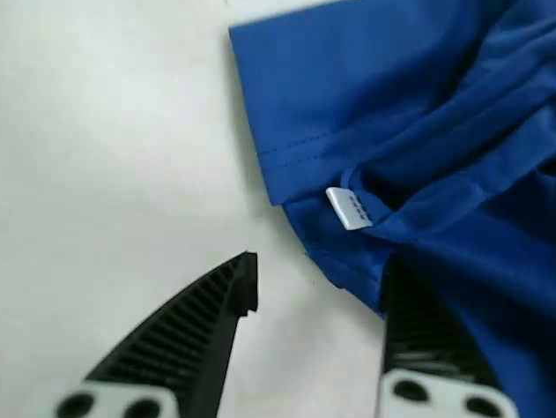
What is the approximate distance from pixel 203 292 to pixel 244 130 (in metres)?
0.07

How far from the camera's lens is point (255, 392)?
0.549 feet

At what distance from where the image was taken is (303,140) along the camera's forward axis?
0.15m

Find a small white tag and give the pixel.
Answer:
(349, 208)

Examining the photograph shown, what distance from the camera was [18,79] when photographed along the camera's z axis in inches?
5.91

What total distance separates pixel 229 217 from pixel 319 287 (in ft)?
0.15

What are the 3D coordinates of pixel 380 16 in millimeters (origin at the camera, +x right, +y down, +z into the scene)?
(36, -68, 142)

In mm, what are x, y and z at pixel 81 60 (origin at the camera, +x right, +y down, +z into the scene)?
(-73, -55, 149)

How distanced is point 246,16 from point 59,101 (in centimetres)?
7.7

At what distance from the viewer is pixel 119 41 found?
5.81 inches

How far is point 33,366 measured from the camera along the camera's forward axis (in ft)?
0.54

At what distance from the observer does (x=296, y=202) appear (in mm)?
152

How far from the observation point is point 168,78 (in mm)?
149

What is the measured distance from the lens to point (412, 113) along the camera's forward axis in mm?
150

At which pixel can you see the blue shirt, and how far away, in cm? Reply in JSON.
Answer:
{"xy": [418, 103], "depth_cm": 15.0}

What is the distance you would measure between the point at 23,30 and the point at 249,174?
0.10 meters

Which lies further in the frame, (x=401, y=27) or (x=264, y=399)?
(x=264, y=399)
